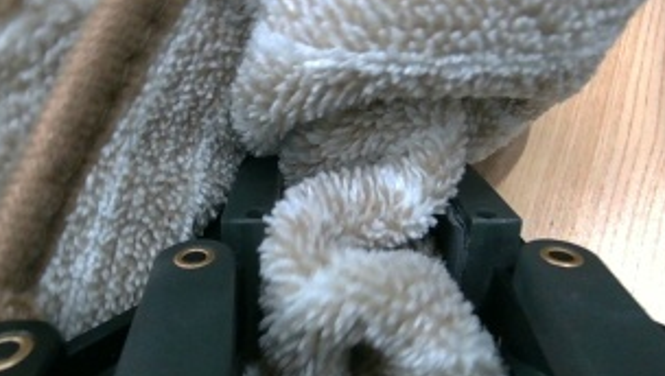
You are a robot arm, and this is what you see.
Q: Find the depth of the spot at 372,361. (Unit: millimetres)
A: 72 millimetres from the camera.
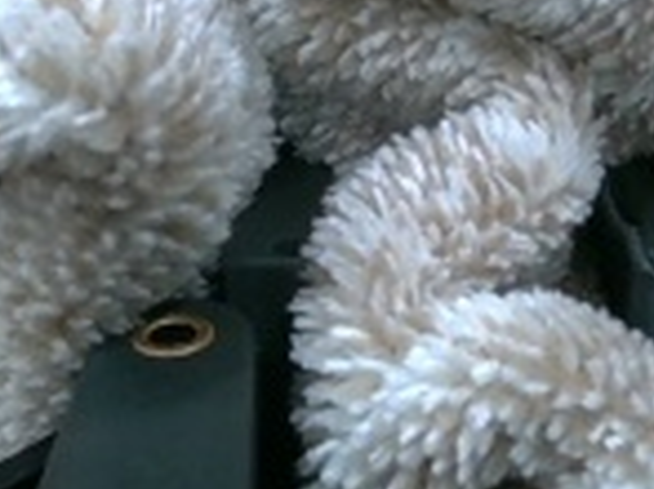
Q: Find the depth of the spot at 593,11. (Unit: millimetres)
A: 79 millimetres from the camera.
